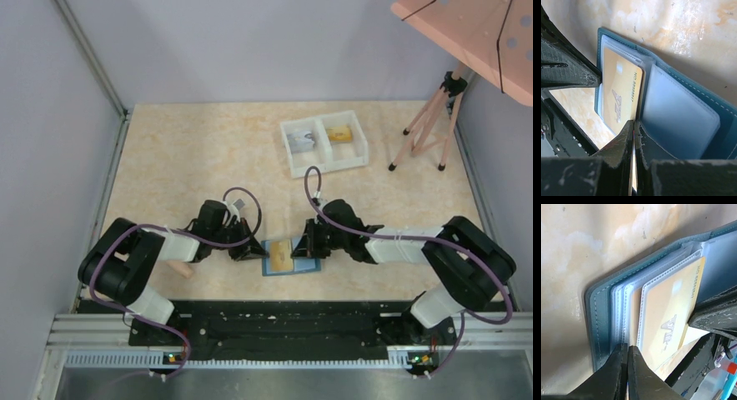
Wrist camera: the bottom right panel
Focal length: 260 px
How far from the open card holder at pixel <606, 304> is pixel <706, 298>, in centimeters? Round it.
10 centimeters

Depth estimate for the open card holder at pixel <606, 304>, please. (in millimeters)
123 millimeters

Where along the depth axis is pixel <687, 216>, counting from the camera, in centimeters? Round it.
17 centimeters

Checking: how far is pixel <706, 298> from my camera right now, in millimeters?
196 millimeters

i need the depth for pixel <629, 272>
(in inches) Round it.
5 inches

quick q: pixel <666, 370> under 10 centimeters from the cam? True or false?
false

